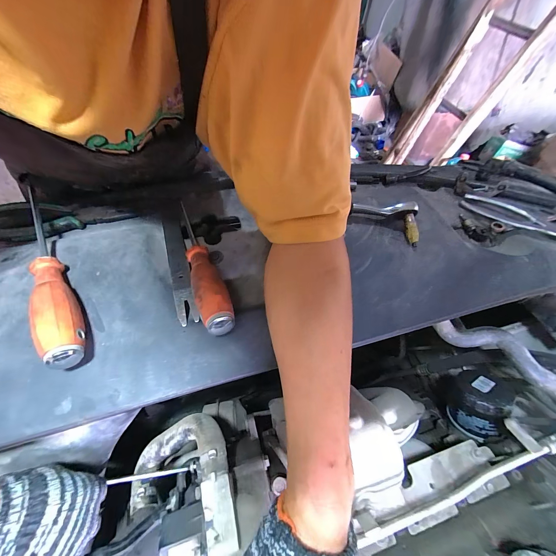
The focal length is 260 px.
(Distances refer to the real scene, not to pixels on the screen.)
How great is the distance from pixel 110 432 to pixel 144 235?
21.5 centimetres

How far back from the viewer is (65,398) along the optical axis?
0.211 meters

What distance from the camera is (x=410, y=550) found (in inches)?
10.92

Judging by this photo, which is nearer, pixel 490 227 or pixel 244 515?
pixel 244 515

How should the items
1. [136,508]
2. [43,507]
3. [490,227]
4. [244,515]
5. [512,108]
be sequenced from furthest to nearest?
1. [512,108]
2. [490,227]
3. [136,508]
4. [244,515]
5. [43,507]

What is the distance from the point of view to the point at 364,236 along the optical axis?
0.325 metres

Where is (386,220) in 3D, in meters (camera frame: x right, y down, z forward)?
(0.141, -0.075, 0.333)

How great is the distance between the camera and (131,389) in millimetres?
217

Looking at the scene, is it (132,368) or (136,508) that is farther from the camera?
(136,508)

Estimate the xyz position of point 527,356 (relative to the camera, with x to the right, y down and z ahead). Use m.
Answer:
(0.346, 0.109, 0.355)

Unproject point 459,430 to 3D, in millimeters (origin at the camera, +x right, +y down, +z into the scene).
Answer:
(290, 244, 410)

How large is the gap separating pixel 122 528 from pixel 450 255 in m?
0.483

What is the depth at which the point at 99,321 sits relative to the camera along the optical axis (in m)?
0.246

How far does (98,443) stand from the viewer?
0.871 feet

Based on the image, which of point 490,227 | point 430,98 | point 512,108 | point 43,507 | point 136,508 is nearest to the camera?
point 43,507

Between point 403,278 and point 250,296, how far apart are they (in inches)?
7.09

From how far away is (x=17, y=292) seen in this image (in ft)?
0.844

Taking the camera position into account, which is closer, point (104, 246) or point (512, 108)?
point (104, 246)

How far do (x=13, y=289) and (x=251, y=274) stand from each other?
0.241 m

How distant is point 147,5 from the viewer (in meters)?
0.149

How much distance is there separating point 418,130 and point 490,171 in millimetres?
1371

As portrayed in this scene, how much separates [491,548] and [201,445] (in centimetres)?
33.1

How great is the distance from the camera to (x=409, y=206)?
320 millimetres
